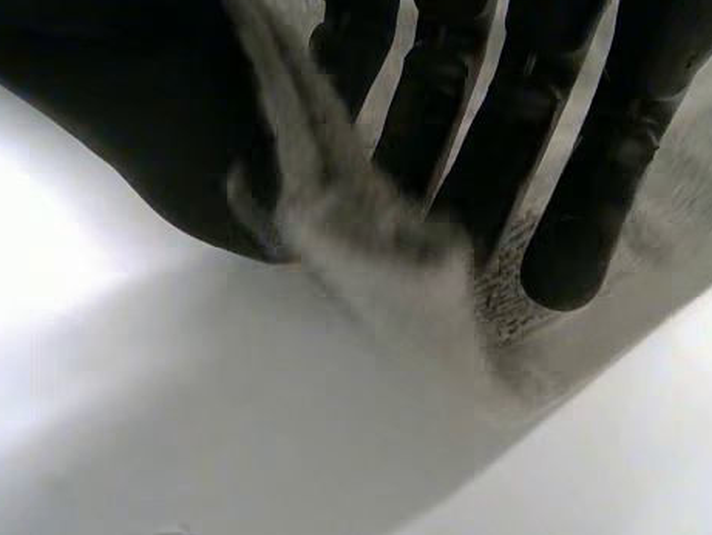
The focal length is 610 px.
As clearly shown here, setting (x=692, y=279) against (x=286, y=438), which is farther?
(x=692, y=279)

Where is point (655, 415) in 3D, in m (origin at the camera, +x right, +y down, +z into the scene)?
(0.103, 0.051, 0.205)

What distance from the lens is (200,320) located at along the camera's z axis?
0.578ft

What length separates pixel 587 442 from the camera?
0.19 metres

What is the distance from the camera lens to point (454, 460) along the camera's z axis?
0.584 feet

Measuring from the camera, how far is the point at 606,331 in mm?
217

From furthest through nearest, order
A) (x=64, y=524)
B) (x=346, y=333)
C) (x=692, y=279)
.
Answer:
(x=692, y=279)
(x=346, y=333)
(x=64, y=524)

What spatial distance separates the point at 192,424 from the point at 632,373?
14.9 centimetres

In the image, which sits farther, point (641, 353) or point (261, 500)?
point (641, 353)

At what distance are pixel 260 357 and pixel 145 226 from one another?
53 millimetres

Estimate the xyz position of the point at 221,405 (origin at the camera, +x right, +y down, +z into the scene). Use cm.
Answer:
(-3.7, 3.8, 16.7)

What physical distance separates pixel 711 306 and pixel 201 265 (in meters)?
0.20

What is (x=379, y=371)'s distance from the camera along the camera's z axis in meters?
0.18

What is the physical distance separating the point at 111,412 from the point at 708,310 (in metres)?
0.22

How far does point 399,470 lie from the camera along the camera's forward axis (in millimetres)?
172

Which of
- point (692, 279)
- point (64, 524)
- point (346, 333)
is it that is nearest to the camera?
point (64, 524)

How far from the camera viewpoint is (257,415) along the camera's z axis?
0.17 m

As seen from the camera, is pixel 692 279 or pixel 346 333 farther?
pixel 692 279

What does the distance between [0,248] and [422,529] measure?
0.462 feet

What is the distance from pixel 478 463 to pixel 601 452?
45 mm

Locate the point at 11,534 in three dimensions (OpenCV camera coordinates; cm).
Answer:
(-8.2, 6.3, 14.2)

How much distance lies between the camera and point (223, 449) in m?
0.16

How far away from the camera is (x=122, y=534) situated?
148 millimetres
